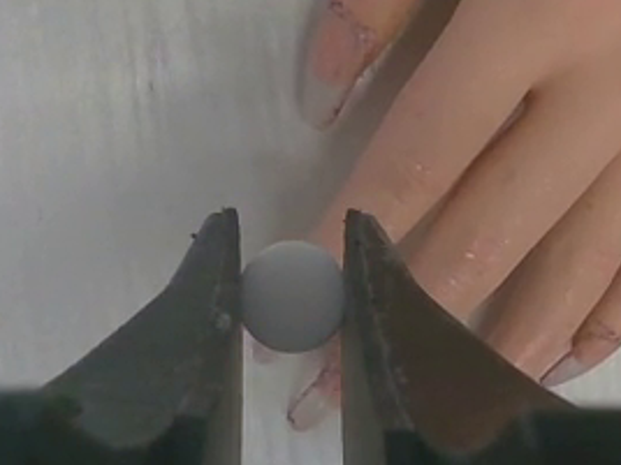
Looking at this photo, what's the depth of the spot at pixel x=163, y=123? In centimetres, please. 18.6 cm.
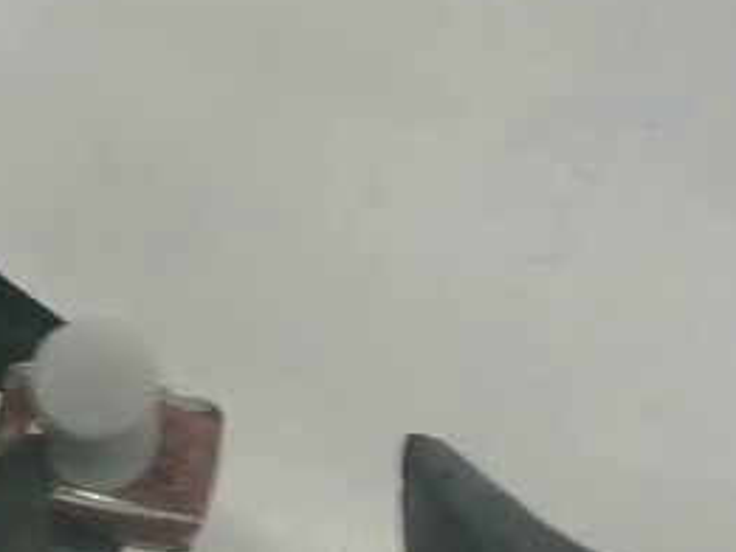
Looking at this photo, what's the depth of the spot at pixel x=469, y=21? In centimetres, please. 48.6 cm.
